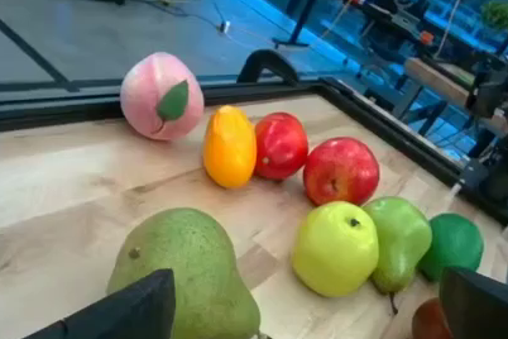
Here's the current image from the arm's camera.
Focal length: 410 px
Prompt: If the left half of the photo were blacked out, could you still see the yellow-green apple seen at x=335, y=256?
Response: Yes

Prompt: If this photo were rotated 180 degrees, which side would the green pear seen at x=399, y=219 be on, right or left?
Response: Left

Prompt: Sorting detections by x ascending, would the yellow-green apple come after or before an object sitting exactly at the image centre?
Response: After

